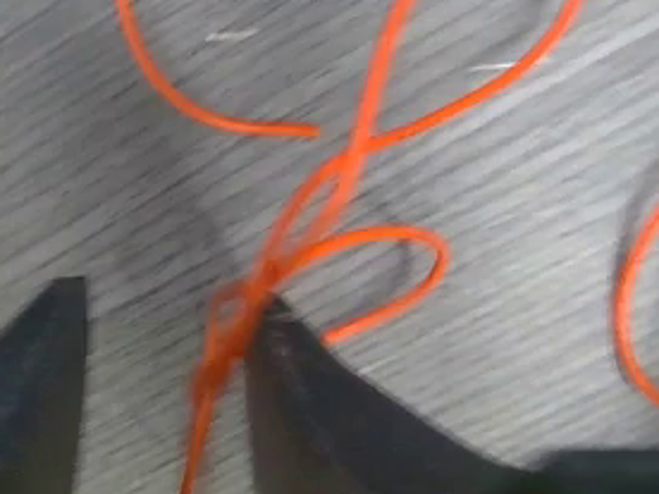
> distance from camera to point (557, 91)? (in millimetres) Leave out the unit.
167
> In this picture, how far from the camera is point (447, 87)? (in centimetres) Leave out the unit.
16.6
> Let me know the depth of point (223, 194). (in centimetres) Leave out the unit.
16.6
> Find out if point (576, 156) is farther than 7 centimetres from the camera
Yes.
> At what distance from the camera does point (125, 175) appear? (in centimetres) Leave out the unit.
16.4
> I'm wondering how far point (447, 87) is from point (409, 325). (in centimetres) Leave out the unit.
4.3
